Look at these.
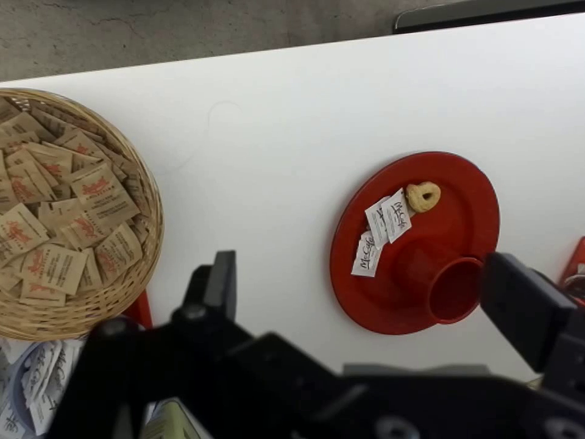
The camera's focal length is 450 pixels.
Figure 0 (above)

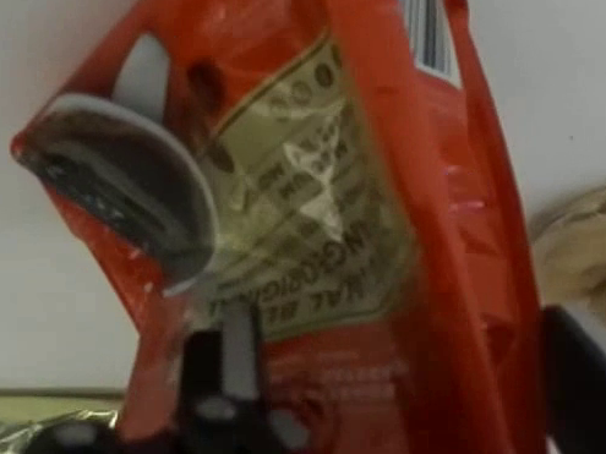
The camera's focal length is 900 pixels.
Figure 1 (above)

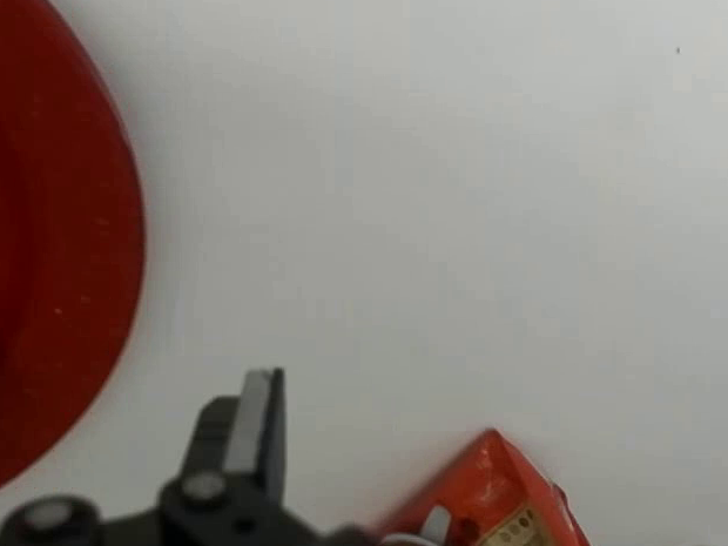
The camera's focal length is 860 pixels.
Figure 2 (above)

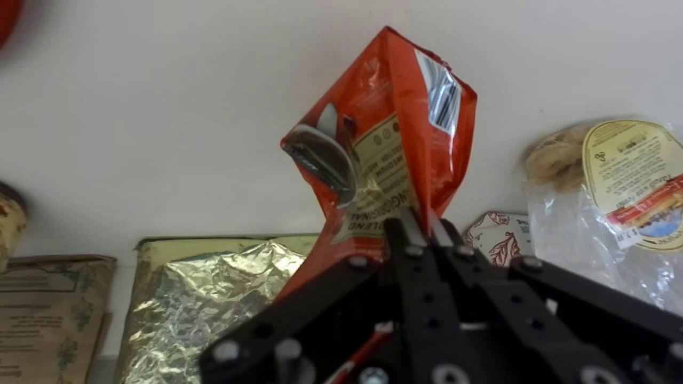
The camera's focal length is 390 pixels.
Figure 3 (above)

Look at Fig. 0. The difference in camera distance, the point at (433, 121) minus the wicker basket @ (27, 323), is 13.4 centimetres.
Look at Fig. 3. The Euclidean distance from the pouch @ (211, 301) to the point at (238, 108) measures 19.7 centimetres.
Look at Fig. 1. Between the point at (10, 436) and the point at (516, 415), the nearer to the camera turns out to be the point at (516, 415).
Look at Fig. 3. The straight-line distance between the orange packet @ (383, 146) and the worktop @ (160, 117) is 19.9 centimetres.
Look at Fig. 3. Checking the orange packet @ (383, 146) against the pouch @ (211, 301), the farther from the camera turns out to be the pouch.
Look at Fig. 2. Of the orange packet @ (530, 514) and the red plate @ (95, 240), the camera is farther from the orange packet.
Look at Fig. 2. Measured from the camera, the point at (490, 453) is 41.9 centimetres away.
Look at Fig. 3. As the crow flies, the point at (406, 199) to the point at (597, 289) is 7.3 centimetres.
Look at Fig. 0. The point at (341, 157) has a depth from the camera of 55.8 centimetres.
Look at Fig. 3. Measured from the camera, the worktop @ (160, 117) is 28.8 centimetres away.
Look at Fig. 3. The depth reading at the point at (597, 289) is 11.0 centimetres.
